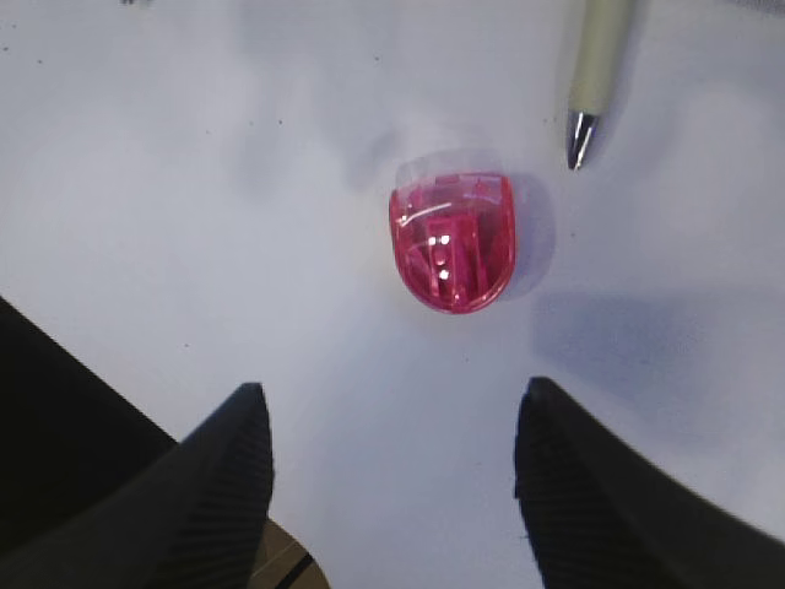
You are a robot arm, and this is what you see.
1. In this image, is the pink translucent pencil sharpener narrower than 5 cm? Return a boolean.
true
